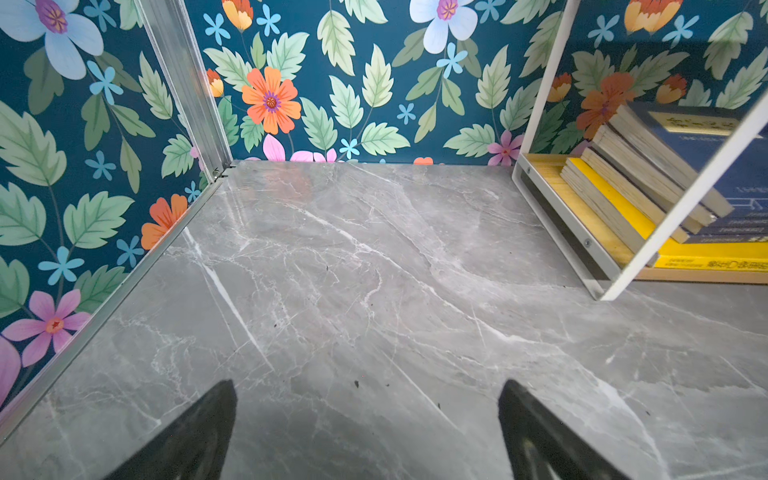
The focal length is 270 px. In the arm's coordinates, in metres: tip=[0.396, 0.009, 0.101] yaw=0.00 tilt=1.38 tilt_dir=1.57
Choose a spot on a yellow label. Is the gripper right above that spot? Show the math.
Yellow label: pixel (676, 122)
Where the gripper would land: (365, 477)
Gap right in the image ≈ 0.275 m
Gap up in the image ≈ 0.203 m
Image right, in the arm's axes = (cos(yaw), sin(yaw)) = (cos(0.00), sin(0.00)) = (1.000, 0.000)
Image up, in the arm's axes = (-sin(yaw), cos(yaw)) = (0.000, 1.000)
Move = gap right * image right + gap up * image up = 0.275 * (1.000, 0.000) + 0.203 * (0.000, 1.000) = (0.275, 0.203) m
Goal = tip + move = (0.396, 0.009) + (0.275, 0.203) = (0.671, 0.212) m
Length of the move = sqrt(0.275^2 + 0.203^2) = 0.342 m
Lined up (within 0.02 m)? 0.342 >= 0.02, so no
